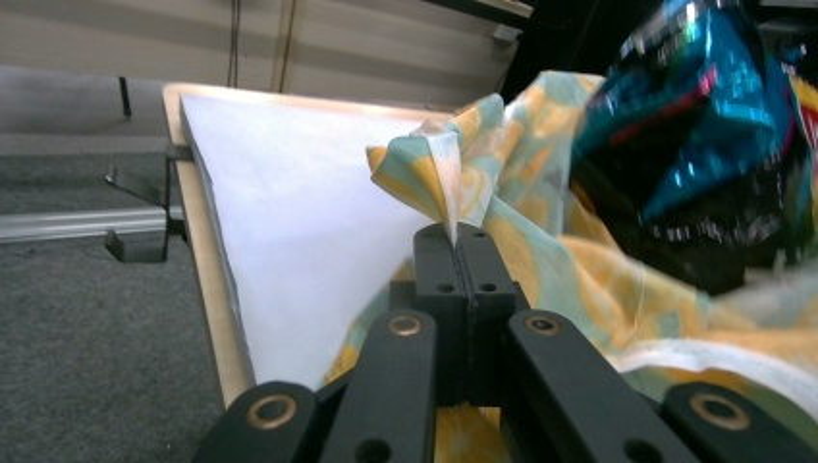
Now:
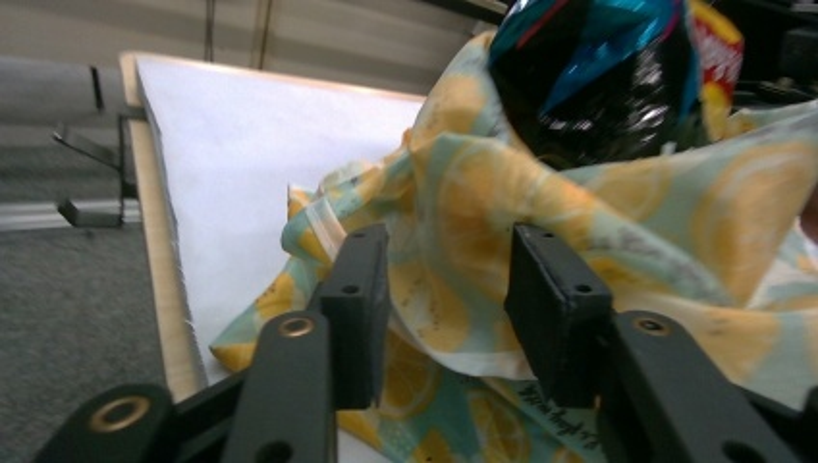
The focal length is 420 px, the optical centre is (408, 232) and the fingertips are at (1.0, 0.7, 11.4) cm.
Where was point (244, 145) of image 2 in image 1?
[291, 188]
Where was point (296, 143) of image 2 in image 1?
[341, 182]
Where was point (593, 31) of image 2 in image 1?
[702, 137]
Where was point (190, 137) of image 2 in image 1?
[239, 183]
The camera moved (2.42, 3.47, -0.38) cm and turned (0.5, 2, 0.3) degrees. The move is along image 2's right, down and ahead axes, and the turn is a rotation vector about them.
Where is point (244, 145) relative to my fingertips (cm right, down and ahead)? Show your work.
Same point in image 1: (291, 188)
Lens distortion: small
Corrected for the turn = (291, 188) rotated by (-0.5, -2, -0.3) degrees = (275, 192)
Shift in y = 192 − 145 = 47 px
Pixels from centre = 192 − 232 = -40 px
Depth = (focal length × move down − pixels from centre × move ahead) / shift = (420 × 3.47 − (-40) × (-0.38)) / 47 = (1457.4 − 15.2) / 47 = 1442.2 / 47 = 30.7 cm
Right of the camera ≈ -12.1 cm
Down from the camera ≈ -6.4 cm
From the fingertips = (right, down, depth) − fingertips = (-12.1, -6.4, 30.7) − (1.0, 0.7, 11.4) = (-13.1, -7.1, 19.3) cm
Would closing now pinch that exact spot? no
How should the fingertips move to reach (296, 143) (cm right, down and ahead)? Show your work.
Same point in image 1: (341, 182)
Lens distortion: small
Corrected for the turn = (341, 182) rotated by (-0.5, -2, -0.3) degrees = (326, 186)
Shift in y = 186 − 143 = 43 px
Pixels from centre = 186 − 232 = -46 px
Depth = (focal length × move down − pixels from centre × move ahead) / shift = (420 × 3.47 − (-46) × (-0.38)) / 43 = (1457.4 − 17.48) / 43 = 1439.92 / 43 = 33.5 cm
Right of the camera = (x − centre x) × depth / focal length = (296 − 408) × 33.5 / 420 = -8.9 cm
Down from the camera = (y − centre y) × depth / focal length = (143 − 232) × 33.5 / 420 = -7.1 cm
From the fingertips = (right, down, depth) − fingertips = (-8.9, -7.1, 33.5) − (1.0, 0.7, 11.4) = (-9.9, -7.8, 22.1) cm
Would closing now pinch that exact spot? no
